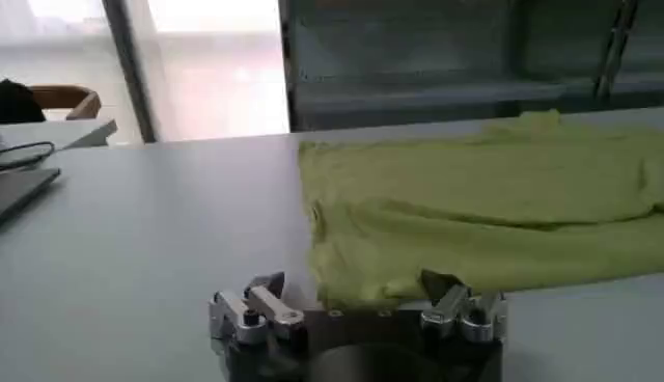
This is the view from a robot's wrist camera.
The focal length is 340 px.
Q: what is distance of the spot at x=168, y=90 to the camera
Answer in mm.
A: The depth is 1536mm.
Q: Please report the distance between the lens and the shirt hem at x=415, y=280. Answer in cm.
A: Looks like 22.3cm.
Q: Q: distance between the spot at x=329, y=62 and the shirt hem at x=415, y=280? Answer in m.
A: Best guess: 1.257m.
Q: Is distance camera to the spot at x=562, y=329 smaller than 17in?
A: Yes
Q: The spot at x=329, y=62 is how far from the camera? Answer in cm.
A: That's 133.9cm.
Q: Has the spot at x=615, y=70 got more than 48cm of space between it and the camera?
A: Yes
